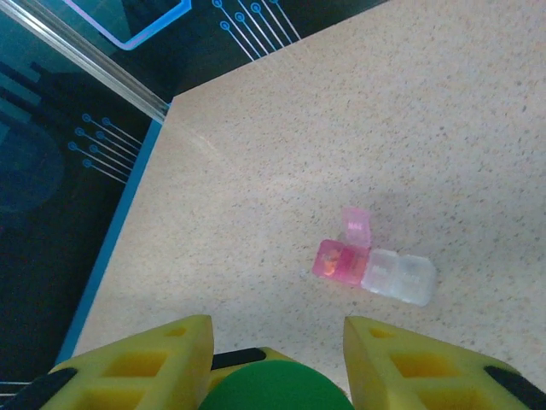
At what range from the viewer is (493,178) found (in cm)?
30.4

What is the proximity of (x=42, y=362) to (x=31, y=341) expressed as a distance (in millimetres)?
48

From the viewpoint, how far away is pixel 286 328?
36.4 centimetres

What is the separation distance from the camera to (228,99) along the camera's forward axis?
651 millimetres

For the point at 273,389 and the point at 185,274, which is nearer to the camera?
the point at 273,389

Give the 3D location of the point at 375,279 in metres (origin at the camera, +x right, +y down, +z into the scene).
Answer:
(0.093, 0.065, 0.305)

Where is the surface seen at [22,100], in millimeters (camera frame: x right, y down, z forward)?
(-480, -206, 630)

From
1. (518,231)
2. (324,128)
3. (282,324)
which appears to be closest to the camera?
(518,231)

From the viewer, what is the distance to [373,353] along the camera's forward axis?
68mm

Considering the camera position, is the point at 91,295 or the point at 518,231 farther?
the point at 91,295

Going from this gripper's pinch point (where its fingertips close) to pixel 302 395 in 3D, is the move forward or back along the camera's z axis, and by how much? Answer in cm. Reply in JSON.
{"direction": "back", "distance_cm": 1.9}

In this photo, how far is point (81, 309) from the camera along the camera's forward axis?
26.20 inches

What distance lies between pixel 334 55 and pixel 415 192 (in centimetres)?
28.4

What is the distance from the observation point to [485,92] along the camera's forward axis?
13.52 inches

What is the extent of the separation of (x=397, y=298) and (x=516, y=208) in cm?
12.6

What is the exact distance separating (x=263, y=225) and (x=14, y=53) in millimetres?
600

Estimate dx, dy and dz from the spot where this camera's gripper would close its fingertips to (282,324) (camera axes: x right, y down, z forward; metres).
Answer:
(0.008, 0.093, 0.276)

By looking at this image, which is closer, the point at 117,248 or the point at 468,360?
the point at 468,360

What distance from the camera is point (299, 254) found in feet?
1.30

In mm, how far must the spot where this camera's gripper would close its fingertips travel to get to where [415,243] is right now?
265

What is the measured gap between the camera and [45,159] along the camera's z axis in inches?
25.73

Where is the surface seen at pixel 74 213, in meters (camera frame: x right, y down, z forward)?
(-0.415, 0.010, 0.689)

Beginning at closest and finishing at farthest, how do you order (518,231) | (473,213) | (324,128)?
(518,231), (473,213), (324,128)

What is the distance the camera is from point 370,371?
68mm

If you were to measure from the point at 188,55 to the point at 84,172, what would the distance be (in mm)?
331

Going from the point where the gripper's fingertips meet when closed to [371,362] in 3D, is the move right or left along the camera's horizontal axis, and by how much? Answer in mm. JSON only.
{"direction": "right", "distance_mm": 18}

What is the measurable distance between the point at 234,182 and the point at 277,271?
0.18 metres
